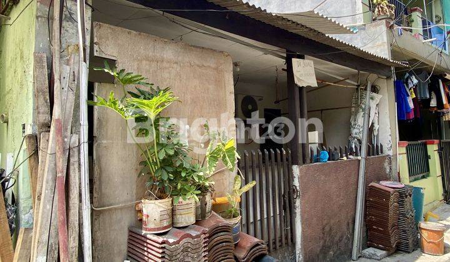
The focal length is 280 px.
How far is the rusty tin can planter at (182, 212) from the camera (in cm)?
266.6
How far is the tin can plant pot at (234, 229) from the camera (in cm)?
316.0
